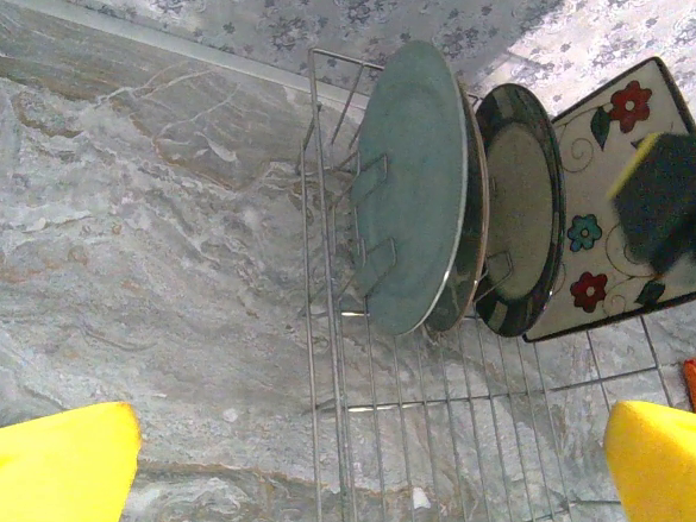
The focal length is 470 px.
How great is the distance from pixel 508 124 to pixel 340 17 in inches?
8.32

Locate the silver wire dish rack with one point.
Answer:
(455, 442)

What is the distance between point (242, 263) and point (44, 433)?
337 mm

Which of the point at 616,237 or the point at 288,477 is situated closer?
the point at 288,477

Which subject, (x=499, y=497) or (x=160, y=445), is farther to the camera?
(x=499, y=497)

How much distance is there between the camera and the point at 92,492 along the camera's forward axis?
0.270ft

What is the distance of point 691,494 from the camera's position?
0.224ft

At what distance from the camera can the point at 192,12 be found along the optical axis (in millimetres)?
461

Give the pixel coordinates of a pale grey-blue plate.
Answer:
[413,193]

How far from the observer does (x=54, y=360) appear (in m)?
0.327

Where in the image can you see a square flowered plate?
(615, 222)

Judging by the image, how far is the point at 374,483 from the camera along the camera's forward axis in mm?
392

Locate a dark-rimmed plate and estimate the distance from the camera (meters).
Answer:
[520, 222], 0.399 meters

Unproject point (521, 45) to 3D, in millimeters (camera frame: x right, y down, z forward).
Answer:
(195, -242, 511)

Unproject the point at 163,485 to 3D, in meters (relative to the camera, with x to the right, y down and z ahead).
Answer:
(-0.128, 0.156, 0.329)

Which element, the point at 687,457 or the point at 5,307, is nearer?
the point at 687,457

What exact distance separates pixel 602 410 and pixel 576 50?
1.378ft

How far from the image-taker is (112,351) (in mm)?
345

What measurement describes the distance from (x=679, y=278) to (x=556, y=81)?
0.311 m

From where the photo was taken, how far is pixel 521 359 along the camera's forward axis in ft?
1.670

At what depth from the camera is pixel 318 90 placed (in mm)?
523
